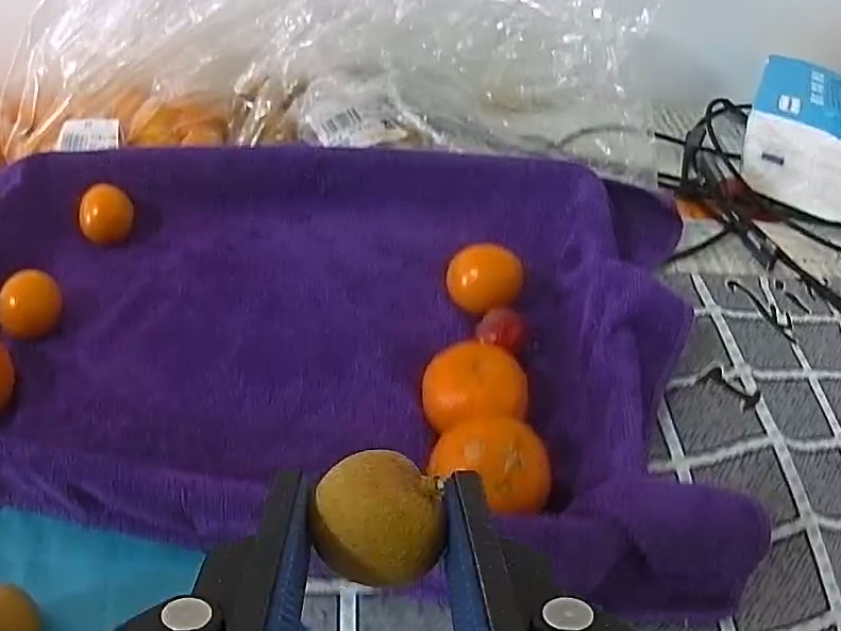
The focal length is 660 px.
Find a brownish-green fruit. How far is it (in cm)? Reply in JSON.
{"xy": [381, 531], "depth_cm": 10.4}
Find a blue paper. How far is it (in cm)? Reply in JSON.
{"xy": [67, 563], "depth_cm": 21.7}
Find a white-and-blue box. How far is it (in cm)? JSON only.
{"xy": [811, 137], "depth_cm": 32.0}
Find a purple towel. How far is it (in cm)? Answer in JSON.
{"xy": [280, 324], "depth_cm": 29.3}
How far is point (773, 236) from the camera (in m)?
0.334
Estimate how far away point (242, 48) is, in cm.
40.6
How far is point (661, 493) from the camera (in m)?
0.183
